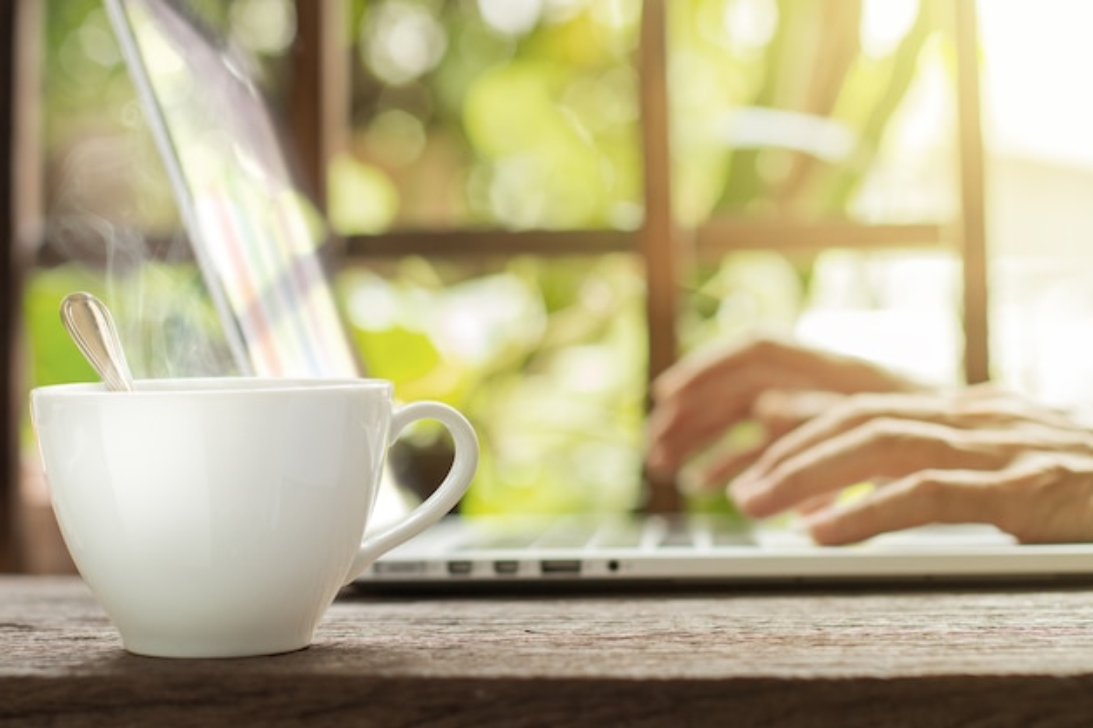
Between the coffee cup handle near (439, 494) and the metal spoon near (96, 339), what's the distance? Measure in centimeters. Answer in a sentence. -> The coffee cup handle near (439, 494) and the metal spoon near (96, 339) sit about 9.7cm from each other.
How far would I have to move to get from the point at (430, 589) to the white coffee cup near (229, 500) in a straight line? Measure in centimeters. Answer in a sentence. -> The point at (430, 589) and the white coffee cup near (229, 500) are 15.4cm apart.
From this vantage point, how far off is the metal spoon? Measure in centimeters. Answer in a sentence. -> The distance from the camera to the metal spoon is 47.5cm.
How much farther off is the point at (426, 573) than the coffee cup handle near (439, 494)? Measure in centimeters. Answer in a sentence. -> Along the viewing axis, the point at (426, 573) lies beyond the coffee cup handle near (439, 494) by 9.0cm.
How far back from the lens is the point at (329, 411)? Measure in centimeters. Answer in a sentence. -> The camera depth at the point at (329, 411) is 45.7cm.
Let me know the depth of the white coffee cup. Measure in centimeters. Answer in a sentence. -> The white coffee cup sits 45.0cm from the camera.
Give the depth of the point at (430, 589) relative to the camera. Measure in centimeters. Answer in a sentence. -> Measured from the camera, the point at (430, 589) is 59.4cm away.
Measure the straight-line distance from the point at (329, 411) to the point at (426, 573). Measure in centimeters. Answer in a sentence. -> The distance separating the point at (329, 411) and the point at (426, 573) is roughly 13.5cm.
